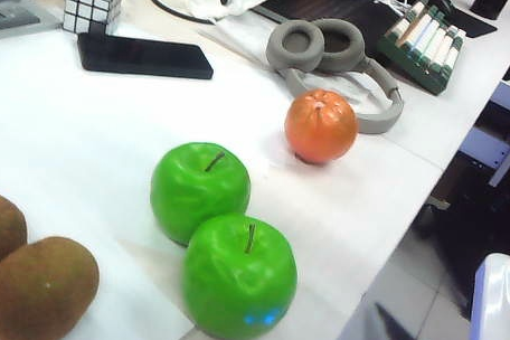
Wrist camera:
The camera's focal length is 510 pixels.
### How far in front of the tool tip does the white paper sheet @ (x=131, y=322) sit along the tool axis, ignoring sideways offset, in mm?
162 mm

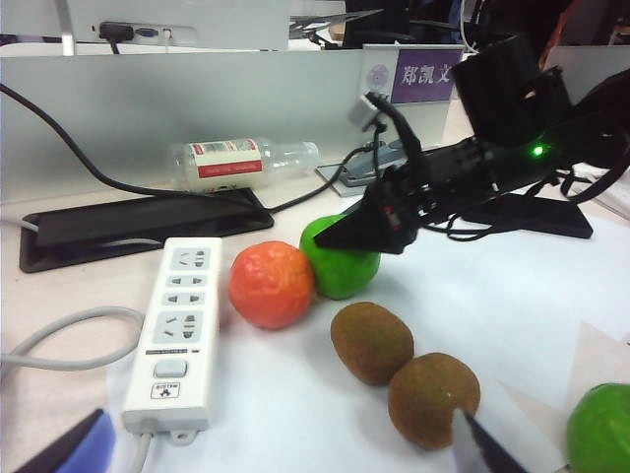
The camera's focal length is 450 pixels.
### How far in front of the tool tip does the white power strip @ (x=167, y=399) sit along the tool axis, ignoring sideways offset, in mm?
141 mm

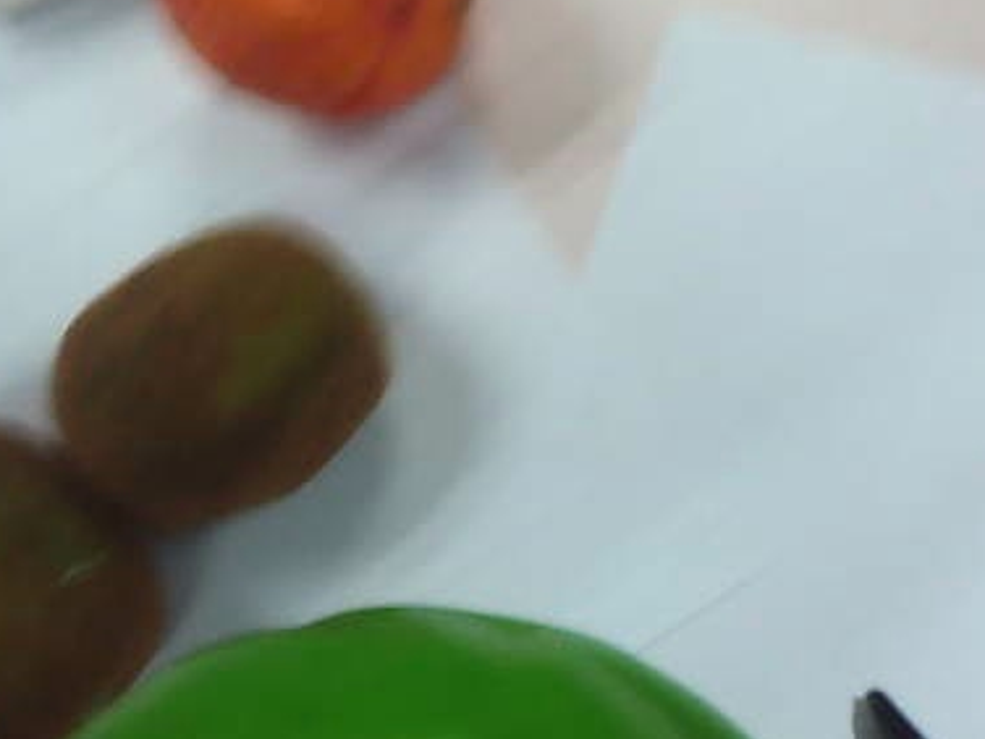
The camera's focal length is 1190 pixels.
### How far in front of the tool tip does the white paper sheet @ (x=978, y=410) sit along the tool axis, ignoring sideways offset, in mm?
147 mm

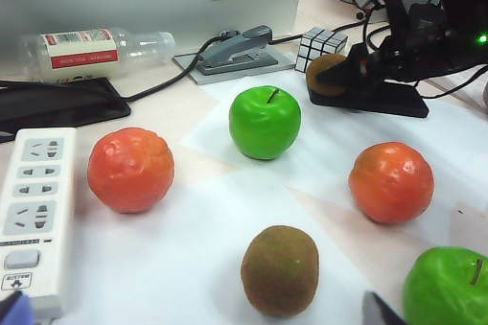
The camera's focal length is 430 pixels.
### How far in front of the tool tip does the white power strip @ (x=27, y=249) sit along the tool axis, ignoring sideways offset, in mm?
164 mm

